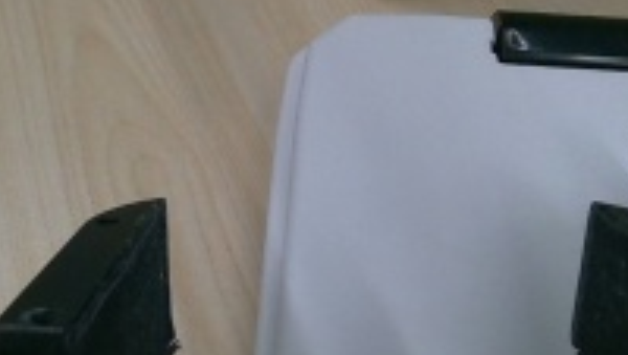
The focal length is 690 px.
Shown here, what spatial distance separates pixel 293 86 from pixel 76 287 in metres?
0.12

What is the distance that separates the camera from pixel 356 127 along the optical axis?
172 millimetres

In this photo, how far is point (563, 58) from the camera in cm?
18.3

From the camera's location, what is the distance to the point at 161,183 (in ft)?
0.64

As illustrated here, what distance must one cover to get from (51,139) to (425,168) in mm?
109

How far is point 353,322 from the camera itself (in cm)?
14.8

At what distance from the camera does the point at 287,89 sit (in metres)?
0.19

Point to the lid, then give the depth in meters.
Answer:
[460, 230], 0.159 meters

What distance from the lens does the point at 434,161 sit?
6.60 inches

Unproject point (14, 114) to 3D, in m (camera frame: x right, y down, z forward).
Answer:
(-0.090, -0.019, 0.203)

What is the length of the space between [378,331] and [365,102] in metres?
0.06

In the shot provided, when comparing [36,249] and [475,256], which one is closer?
[475,256]

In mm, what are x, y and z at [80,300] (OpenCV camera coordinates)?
(-26, 13, 74)

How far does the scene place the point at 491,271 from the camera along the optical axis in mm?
154

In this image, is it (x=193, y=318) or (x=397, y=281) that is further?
(x=193, y=318)

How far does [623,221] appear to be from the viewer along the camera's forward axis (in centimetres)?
9.3

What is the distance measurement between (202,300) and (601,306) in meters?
0.11

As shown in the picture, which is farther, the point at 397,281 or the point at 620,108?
the point at 620,108
